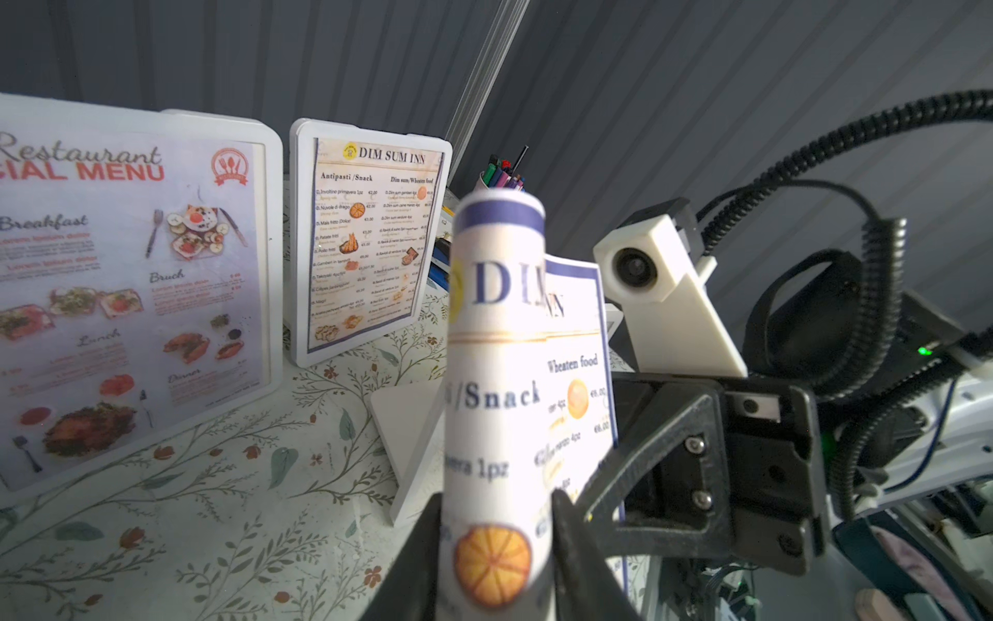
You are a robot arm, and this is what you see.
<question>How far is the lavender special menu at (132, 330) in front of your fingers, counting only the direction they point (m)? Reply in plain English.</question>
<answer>The approach depth from the fingertips to the lavender special menu at (132, 330) is about 0.119 m.</answer>
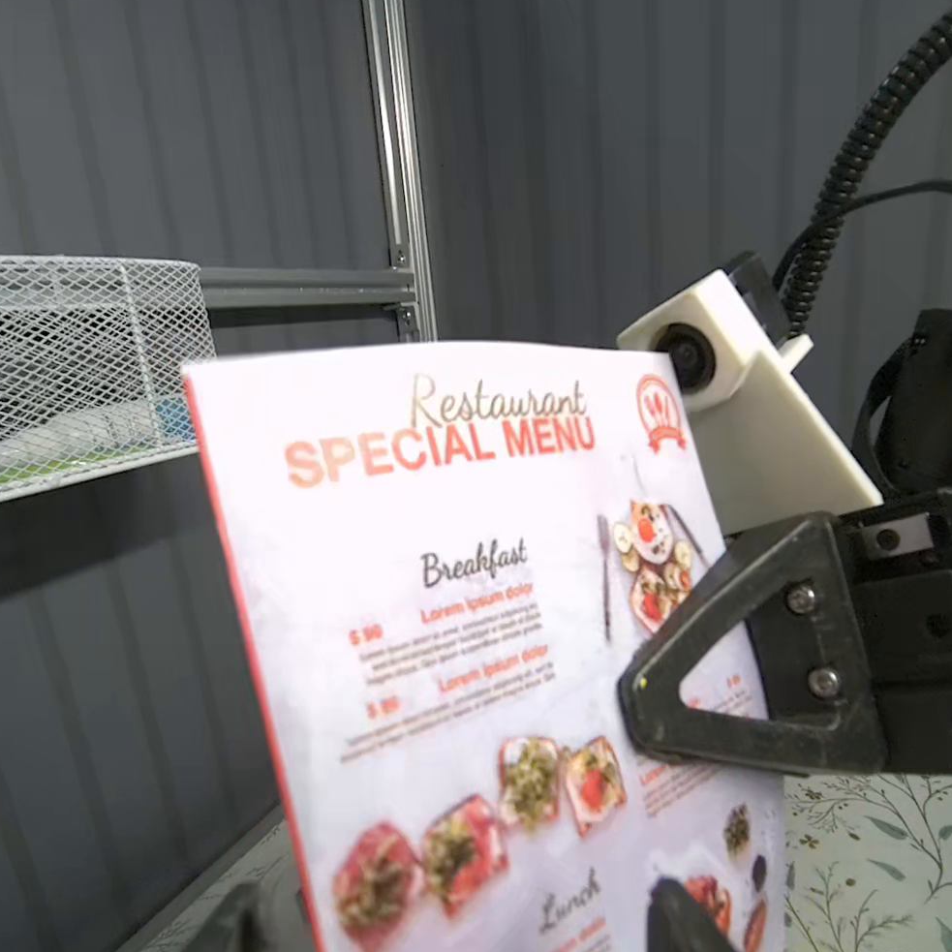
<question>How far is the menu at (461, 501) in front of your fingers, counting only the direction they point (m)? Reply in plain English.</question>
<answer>The approach depth from the fingertips to the menu at (461, 501) is about 0.058 m.</answer>
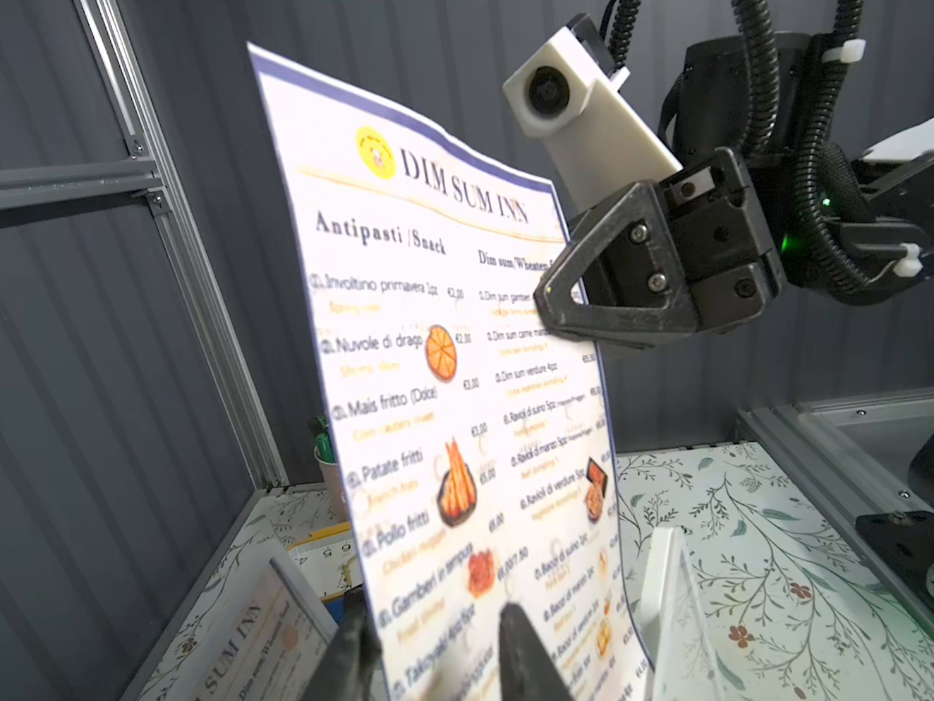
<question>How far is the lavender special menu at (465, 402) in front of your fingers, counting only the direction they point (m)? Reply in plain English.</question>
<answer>The approach depth from the fingertips to the lavender special menu at (465, 402) is about 0.046 m.</answer>
